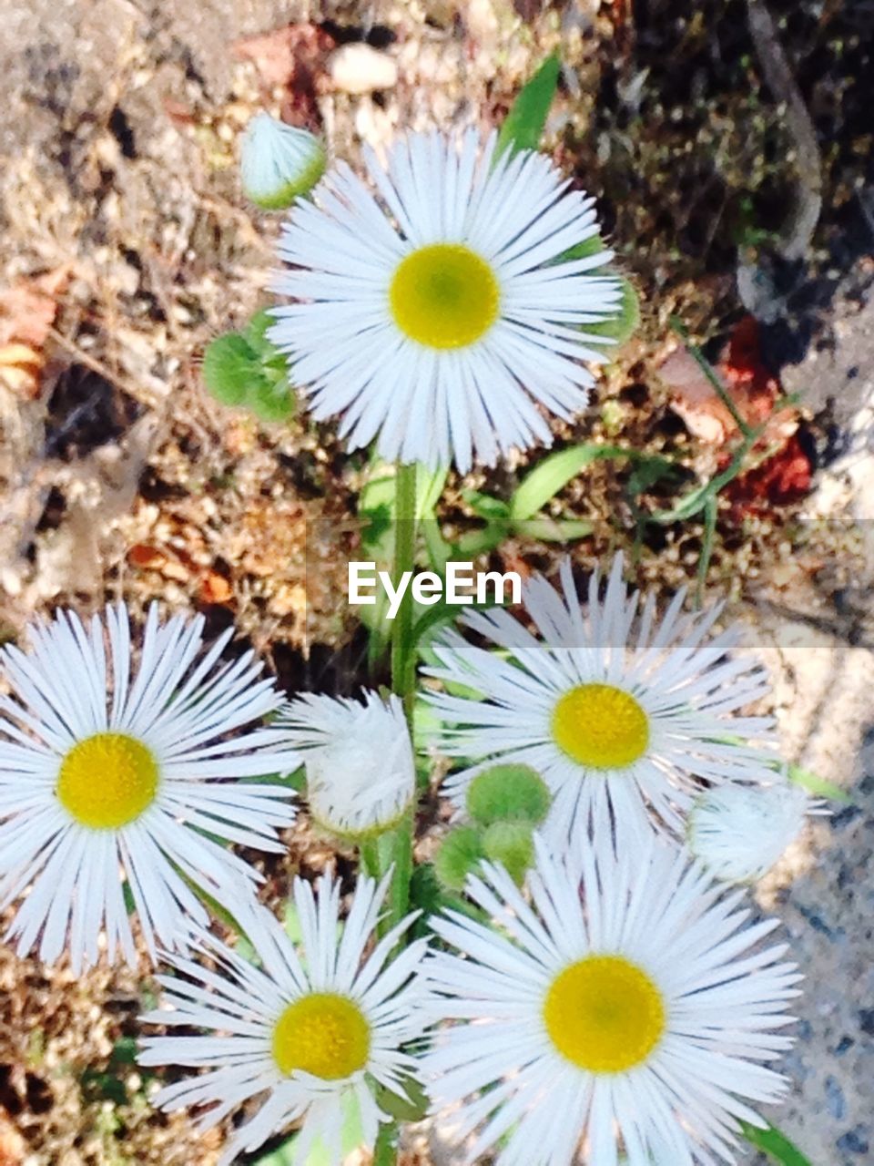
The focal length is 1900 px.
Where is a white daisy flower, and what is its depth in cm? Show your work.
Pixel: (442, 299)
Edge pixels: (295, 365), (595, 232)
Apparent span = √((595 - 295)² + (365 - 232)²) = 328 px
Actual span ≈ 2.0 cm
Distance = focal length · actual span / apparent span = 1900 · 2.0 / 328 = 11.6 cm
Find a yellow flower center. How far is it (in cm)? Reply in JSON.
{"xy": [604, 1013], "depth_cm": 10.9}
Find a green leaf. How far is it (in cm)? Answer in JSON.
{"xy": [556, 475], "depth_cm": 14.0}
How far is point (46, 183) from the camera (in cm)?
15.5
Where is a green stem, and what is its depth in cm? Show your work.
Pixel: (402, 678)
Edge pixels: (391, 925), (406, 467)
Apparent span = √((406 - 391)² + (925 - 467)²) = 458 px
Actual span ≈ 2.9 cm
Distance = focal length · actual span / apparent span = 1900 · 2.9 / 458 = 12.0 cm
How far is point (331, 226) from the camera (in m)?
0.119
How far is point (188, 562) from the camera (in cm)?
15.4
